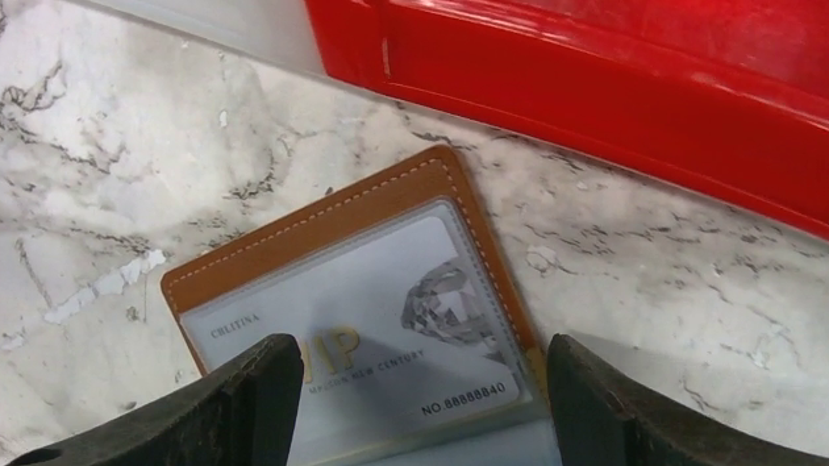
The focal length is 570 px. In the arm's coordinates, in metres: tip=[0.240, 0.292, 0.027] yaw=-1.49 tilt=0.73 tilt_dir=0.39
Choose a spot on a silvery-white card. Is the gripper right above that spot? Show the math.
Silvery-white card: at (386, 307)
Going straight down, the gripper lands at: (429, 340)
Gap right in the image ≈ -0.011 m
Gap up in the image ≈ 0.008 m
Image right, in the arm's axes = (cos(yaw), sin(yaw)) = (cos(-1.49), sin(-1.49)) = (0.081, -0.997)
Image up, in the arm's axes = (-sin(yaw), cos(yaw)) = (0.997, 0.081)
Move = gap right · image right + gap up · image up = -0.011 · (0.081, -0.997) + 0.008 · (0.997, 0.081) = (0.007, 0.012) m
Target = tip + move = (0.240, 0.292) + (0.007, 0.012) = (0.247, 0.304) m
Distance to move = √(0.007² + 0.012²) = 0.014 m
Lined up (within 0.02 m)? 0.014 < 0.02, so yes
